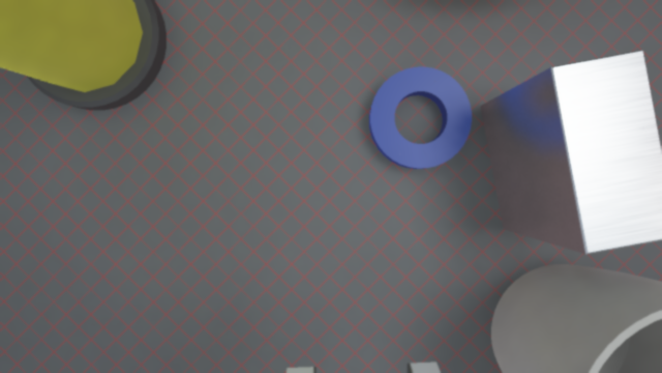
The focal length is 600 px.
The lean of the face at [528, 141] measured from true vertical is 0°.
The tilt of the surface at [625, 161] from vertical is 90°.
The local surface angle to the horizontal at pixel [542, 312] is 87°.
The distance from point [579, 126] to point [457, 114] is 11.7 cm.
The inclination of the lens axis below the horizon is 89°.
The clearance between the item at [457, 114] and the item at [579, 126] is 1.0 cm.
